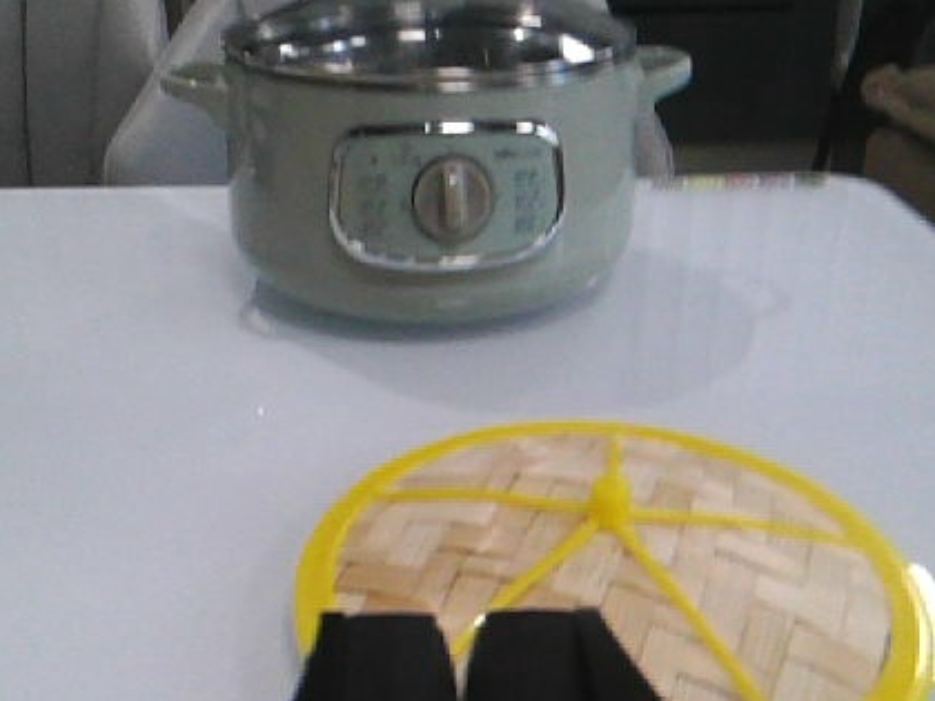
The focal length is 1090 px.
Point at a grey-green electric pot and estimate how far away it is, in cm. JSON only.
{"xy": [428, 123], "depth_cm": 54.1}
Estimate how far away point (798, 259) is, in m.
0.73
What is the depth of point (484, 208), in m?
0.56
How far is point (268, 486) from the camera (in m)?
0.48
